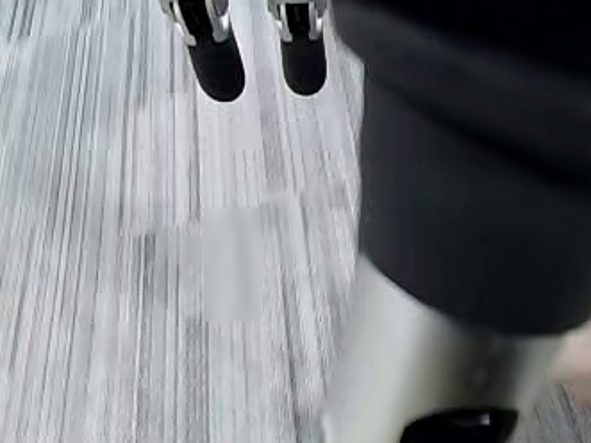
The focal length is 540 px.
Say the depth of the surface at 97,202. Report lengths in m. 0.777 metres
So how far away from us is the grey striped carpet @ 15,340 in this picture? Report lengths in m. 0.709 metres
